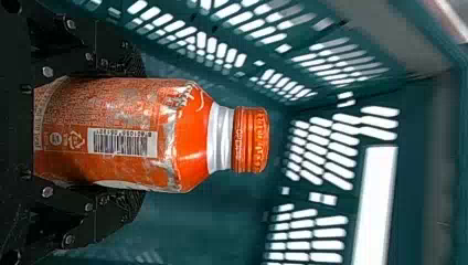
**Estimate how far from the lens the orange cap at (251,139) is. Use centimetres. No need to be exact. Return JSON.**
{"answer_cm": 13}

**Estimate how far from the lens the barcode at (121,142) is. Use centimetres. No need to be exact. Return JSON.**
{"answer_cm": 12}

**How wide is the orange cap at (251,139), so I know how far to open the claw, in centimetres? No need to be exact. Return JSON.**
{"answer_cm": 2}

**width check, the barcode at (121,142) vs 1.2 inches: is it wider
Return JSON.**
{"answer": false}

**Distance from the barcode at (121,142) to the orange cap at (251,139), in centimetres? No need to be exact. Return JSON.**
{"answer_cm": 7}

